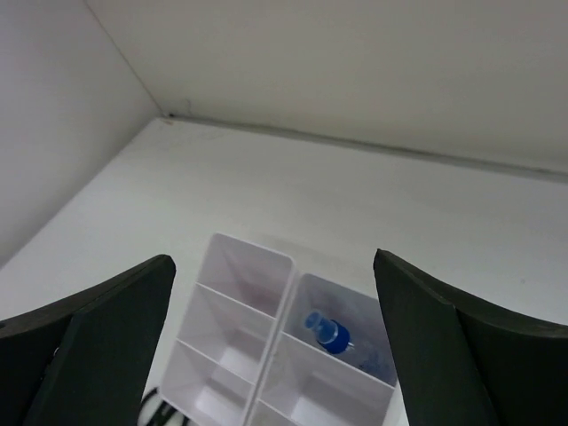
<question>Estimate depth: the spot at (233, 383). Measure in cm.</question>
<answer>In this image, the depth of the spot at (233, 383) is roughly 35.9 cm.</answer>
<question>If you measured from the camera, would the spot at (121, 346) or the spot at (75, 40) be closer?</question>
<answer>Comparing how far the spot at (121, 346) and the spot at (75, 40) are from the camera, the nearer is the spot at (121, 346).</answer>
<question>nearer the camera? the spot at (402, 357) or the spot at (224, 138)</question>
<answer>Comparing the spot at (402, 357) and the spot at (224, 138), the smaller distance from the camera belongs to the spot at (402, 357).</answer>
<question>The spot at (113, 377) vs the spot at (299, 197), which is nearer the lens?</question>
<answer>Weighing the spot at (113, 377) against the spot at (299, 197) for camera distance, the nearer is the spot at (113, 377).</answer>
<question>Q: distance between the spot at (75, 40) and the spot at (224, 138)? Measure in cm.</question>
<answer>The spot at (224, 138) lies at a distance from the spot at (75, 40) of about 33.8 cm.</answer>
